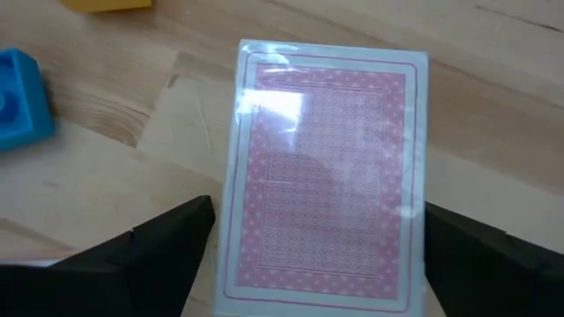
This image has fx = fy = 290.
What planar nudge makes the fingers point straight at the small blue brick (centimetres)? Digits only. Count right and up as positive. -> -10.2, 3.3
